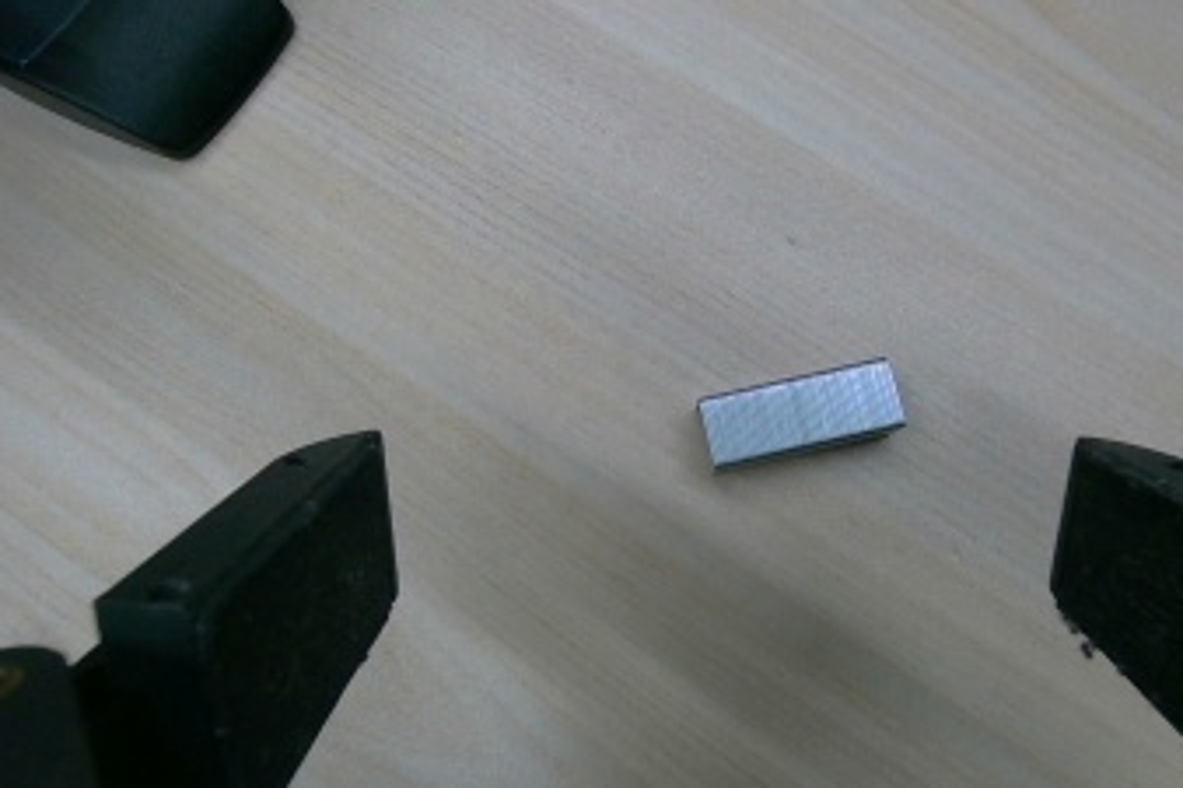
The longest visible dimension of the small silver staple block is 34mm.
